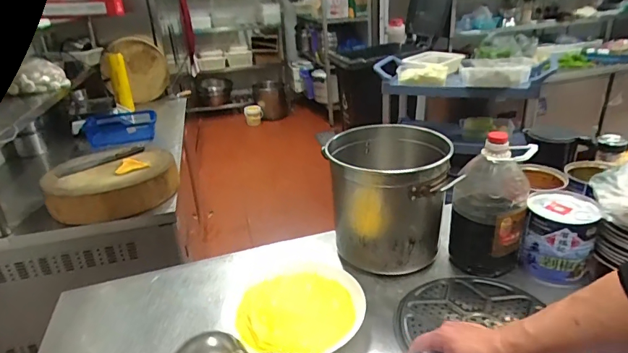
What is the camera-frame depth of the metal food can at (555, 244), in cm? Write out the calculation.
Edges: (561, 190), (561, 286)
Physical size parallel to the image plane ≈ 22.6 cm
Size in pixels = 286 - 190 = 96 px
Focal length ≈ 410 px
Depth = focal length · physical size / size in pixels = 410 · 22.6 / 96 = 96.5 cm
